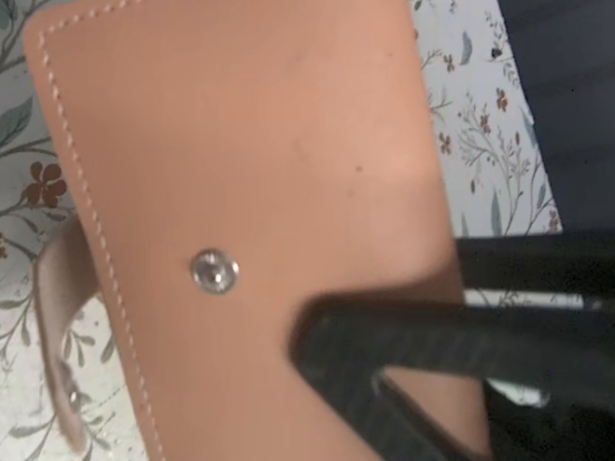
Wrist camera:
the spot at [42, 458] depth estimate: 18.8 cm.
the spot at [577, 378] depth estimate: 11.5 cm.
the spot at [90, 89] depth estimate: 10.9 cm.
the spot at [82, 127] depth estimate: 11.2 cm.
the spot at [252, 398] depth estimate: 13.0 cm.
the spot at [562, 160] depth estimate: 58.3 cm.
